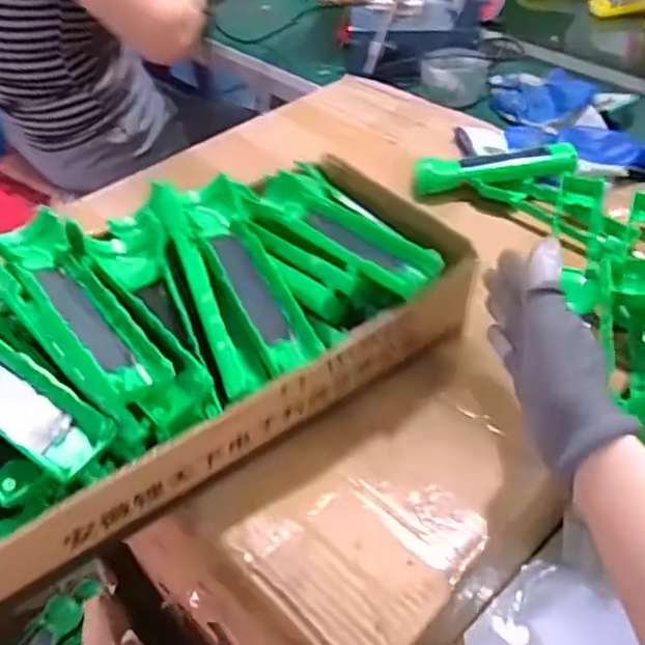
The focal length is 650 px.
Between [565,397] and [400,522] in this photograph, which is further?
[400,522]

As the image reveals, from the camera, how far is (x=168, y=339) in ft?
1.304

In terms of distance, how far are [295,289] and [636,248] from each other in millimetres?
360

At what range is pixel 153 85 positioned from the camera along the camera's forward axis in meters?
1.137

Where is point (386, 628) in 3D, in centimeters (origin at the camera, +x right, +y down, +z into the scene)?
(3.6, 17.5, 36.8)

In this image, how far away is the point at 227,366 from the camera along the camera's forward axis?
1.299 feet

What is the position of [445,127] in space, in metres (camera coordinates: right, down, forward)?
(0.148, -0.236, 0.779)

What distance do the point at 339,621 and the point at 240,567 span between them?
0.070 metres

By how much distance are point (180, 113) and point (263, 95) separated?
0.247 metres

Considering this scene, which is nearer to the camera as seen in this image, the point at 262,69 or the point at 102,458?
the point at 102,458

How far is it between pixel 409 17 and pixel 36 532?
2.588 feet

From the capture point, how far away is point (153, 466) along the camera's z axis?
36.7 centimetres

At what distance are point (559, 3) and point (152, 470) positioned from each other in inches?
45.11

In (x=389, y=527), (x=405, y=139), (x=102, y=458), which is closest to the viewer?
(x=102, y=458)

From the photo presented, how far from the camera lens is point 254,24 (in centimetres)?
104.9

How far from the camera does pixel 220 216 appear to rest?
0.474 metres

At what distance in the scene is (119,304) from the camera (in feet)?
1.346

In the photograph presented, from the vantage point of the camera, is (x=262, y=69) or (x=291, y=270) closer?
(x=291, y=270)

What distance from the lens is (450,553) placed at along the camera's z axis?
1.323 ft

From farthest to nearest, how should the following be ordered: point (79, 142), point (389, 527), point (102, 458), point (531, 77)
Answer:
point (79, 142) → point (531, 77) → point (389, 527) → point (102, 458)

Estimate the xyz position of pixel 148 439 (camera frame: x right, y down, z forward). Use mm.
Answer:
(-104, 70, 386)

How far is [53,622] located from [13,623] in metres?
0.128

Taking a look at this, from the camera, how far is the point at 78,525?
1.169ft
